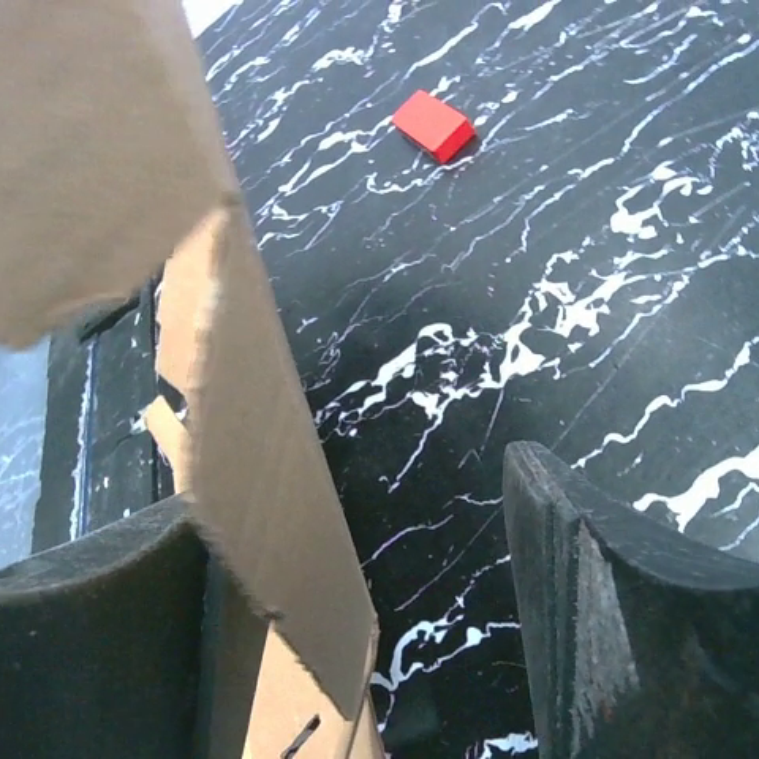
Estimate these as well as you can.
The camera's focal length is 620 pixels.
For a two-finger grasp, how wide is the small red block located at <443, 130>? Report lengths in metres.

~0.029 m.

